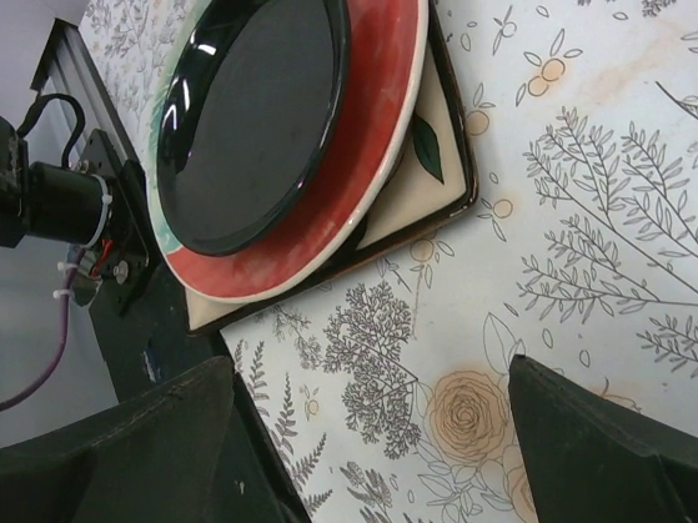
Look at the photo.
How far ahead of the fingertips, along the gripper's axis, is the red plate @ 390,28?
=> Still 15.2cm.
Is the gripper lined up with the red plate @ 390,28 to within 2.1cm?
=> Nope
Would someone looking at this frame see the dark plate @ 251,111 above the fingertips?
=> Yep.
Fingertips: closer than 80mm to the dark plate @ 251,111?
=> Nope
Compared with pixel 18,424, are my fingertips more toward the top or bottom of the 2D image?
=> The fingertips are closer to the top edge than pixel 18,424.
